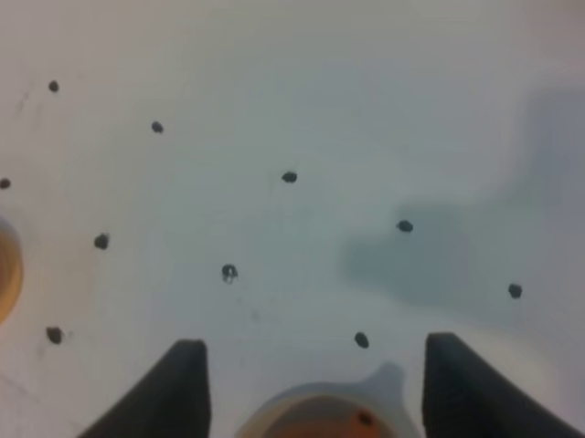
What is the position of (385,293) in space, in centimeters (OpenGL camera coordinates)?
(5.3, -4.3, -32.7)

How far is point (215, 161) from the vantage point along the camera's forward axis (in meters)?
0.35

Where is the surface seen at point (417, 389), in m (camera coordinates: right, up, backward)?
(0.068, -0.094, -0.313)

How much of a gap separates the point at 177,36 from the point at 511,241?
25.2cm

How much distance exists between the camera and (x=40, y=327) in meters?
0.34

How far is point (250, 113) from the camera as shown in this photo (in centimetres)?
36.1

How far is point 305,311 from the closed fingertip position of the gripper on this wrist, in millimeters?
208

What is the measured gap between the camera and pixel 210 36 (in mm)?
377

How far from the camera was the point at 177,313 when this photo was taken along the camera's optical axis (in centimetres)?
33.2

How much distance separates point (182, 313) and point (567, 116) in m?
0.27

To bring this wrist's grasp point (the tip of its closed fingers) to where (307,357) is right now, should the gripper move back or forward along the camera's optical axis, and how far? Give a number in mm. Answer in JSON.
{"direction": "forward", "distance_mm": 200}

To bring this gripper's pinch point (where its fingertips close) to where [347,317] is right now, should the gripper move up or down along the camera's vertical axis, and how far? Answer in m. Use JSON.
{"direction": "down", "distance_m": 0.027}

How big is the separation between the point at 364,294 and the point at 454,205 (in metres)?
0.08

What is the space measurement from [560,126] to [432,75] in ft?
0.28

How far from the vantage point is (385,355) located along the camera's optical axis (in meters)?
0.32

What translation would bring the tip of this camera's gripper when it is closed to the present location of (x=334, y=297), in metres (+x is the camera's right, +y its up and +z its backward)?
(0.021, -0.016, -0.208)

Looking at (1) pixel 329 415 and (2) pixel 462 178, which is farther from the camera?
(2) pixel 462 178

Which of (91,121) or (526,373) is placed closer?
(526,373)

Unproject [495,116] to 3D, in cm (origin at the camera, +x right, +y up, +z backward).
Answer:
(12.6, 6.5, -35.2)

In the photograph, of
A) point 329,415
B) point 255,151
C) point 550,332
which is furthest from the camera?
point 255,151

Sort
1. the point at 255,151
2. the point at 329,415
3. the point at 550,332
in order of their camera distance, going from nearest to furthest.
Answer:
the point at 329,415, the point at 550,332, the point at 255,151

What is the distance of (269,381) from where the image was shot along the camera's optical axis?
0.32 m

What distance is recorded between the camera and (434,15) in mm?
371

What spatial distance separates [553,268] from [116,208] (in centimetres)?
26.5

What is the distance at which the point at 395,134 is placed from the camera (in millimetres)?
352

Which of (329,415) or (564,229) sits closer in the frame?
(329,415)

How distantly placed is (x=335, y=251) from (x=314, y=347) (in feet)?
0.19
